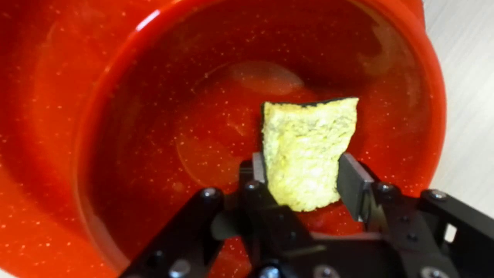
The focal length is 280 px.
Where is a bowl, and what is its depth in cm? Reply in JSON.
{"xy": [189, 114], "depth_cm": 16.4}
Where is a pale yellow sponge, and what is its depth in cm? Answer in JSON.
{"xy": [307, 130], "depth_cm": 15.5}
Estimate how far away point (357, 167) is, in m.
0.146
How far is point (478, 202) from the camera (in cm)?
25.2
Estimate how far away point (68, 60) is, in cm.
13.3
